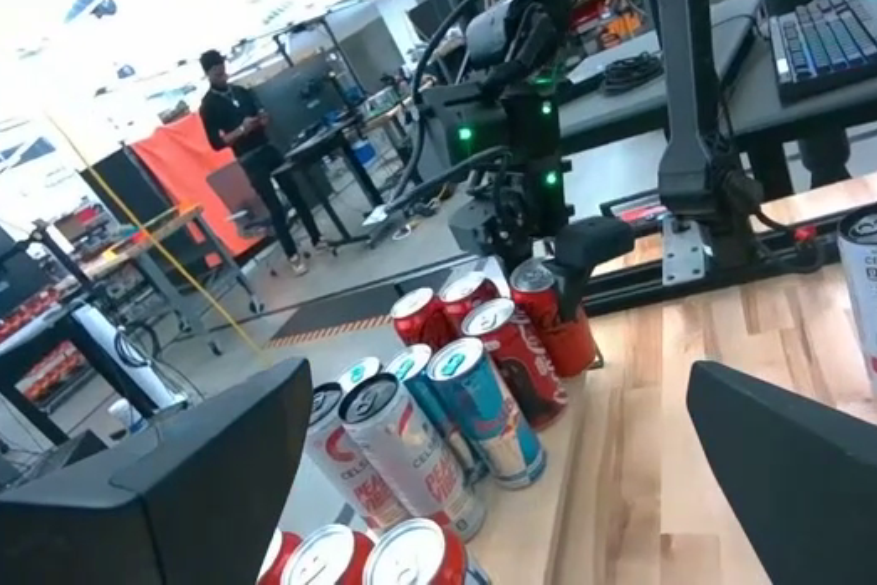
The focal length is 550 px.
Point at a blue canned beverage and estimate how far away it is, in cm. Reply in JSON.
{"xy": [478, 401], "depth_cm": 44.0}
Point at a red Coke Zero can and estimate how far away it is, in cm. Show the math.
Location: (565, 336)
Endpoints: (523, 262), (586, 369)
Span in pixels = √((586 − 523)² + (369 − 262)²) = 124 px
Physical span ≈ 13.1 cm
Distance from the camera = focal length × physical span ÷ span in pixels = 550 × 13.1 ÷ 124 = 58.1 cm
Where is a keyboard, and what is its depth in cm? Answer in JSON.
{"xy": [834, 49], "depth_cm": 83.5}
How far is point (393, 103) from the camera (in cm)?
502.2
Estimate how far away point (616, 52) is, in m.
1.31
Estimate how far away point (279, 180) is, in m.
4.35
